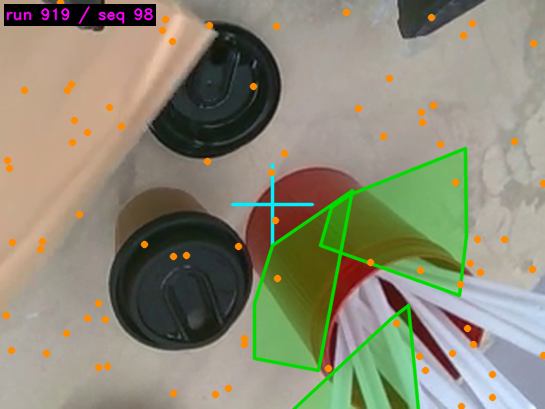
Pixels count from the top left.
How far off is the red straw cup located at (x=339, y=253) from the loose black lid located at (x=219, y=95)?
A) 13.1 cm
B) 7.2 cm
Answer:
A
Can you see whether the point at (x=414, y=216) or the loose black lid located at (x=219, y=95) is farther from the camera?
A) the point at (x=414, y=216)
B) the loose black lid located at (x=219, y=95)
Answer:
A
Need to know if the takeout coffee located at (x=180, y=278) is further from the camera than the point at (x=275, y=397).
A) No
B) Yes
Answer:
A
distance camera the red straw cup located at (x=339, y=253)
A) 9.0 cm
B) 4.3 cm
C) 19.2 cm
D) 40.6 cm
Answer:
D
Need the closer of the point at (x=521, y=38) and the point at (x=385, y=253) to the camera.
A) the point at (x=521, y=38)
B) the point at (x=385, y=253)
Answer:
B
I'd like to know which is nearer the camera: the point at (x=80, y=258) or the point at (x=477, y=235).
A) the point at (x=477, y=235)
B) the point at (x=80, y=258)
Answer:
B
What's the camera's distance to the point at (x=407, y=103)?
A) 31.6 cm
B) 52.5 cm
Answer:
B
